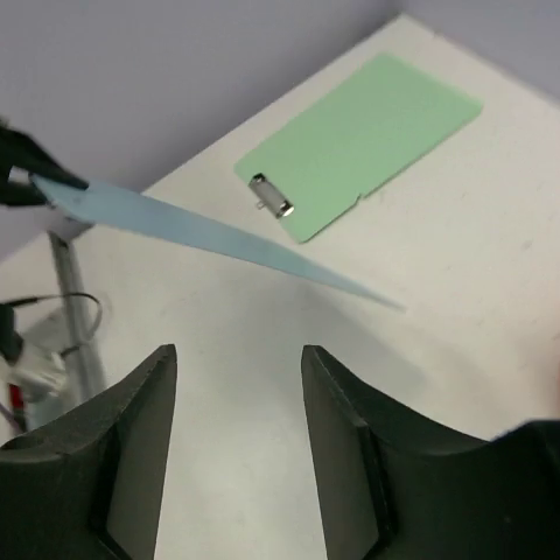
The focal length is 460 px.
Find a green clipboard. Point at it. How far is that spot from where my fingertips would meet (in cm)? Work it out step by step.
Where the fingertips would meet: pixel (237, 355), depth ≈ 14.9 cm
Green clipboard: pixel (390, 113), depth ≈ 66.6 cm
Forward = object depth - fingertip depth = 66.6 - 14.9 = 51.7 cm
Right of the fingertips ≈ 21.6 cm
Down from the fingertips ≈ -27.1 cm
Straight-line distance = √(forward² + right² + down²) = √(51.7² + 21.6² + (-27.1)²) = 62.2 cm
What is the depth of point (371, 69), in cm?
72.7
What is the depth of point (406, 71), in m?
0.692
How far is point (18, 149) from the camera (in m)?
0.324
